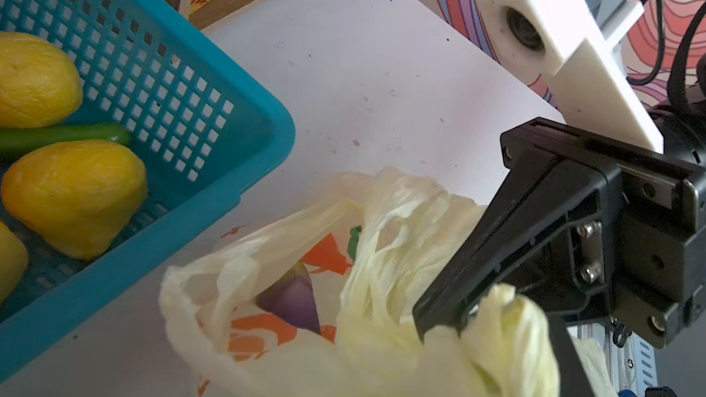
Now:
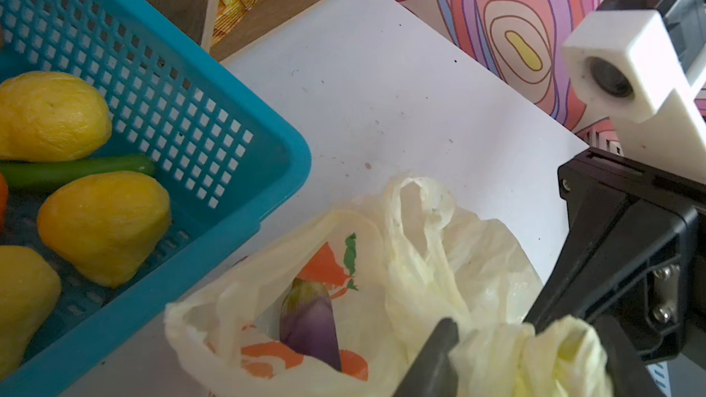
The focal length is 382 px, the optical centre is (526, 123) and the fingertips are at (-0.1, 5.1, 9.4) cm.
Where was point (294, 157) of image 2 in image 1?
[276, 129]
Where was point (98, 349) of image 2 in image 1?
[64, 322]
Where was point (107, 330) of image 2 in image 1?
[75, 302]
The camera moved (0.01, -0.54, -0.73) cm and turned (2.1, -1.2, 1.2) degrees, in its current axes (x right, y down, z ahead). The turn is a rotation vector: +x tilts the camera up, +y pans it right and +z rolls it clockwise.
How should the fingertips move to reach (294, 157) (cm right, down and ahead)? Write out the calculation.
In image 1: (276, 129)
Lens distortion: small
With the camera's turn undone = (276, 129) rotated by (-2.1, 1.2, -1.2) degrees = (287, 148)
Parallax in y = 148 - 157 = -9 px, too small to triangulate
Depth ≈ 26.2 cm
Right of the camera ≈ -16.0 cm
Down from the camera ≈ 2.2 cm
Offset = (right, down, depth) - fingertips = (-16.0, 2.2, 26.2) - (-0.1, 5.1, 9.4) = (-15.9, -2.9, 16.8) cm
If I closed now, would that point be between the fingertips? no
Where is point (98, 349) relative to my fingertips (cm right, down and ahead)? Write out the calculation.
In image 1: (64, 322)
Lens distortion: small
With the camera's turn undone = (64, 322) rotated by (-2.1, 1.2, -1.2) degrees = (79, 345)
Parallax in x = 79 - 98 = -19 px
Pixels from centre = 79 - 526 = -447 px
Depth = (focal length · move right - pixels from centre · move ahead) / parallax = (382 · 0.01 - (-447) · (-0.73)) / (-19) = (3.82 - 326.31) / (-19) = -322.49 / (-19) = 17.0 cm
Right of the camera ≈ -19.1 cm
Down from the camera ≈ 9.5 cm
Offset = (right, down, depth) - fingertips = (-19.1, 9.5, 17.0) - (-0.1, 5.1, 9.4) = (-19.0, 4.4, 7.6) cm
If I closed now, would that point be between the fingertips? no
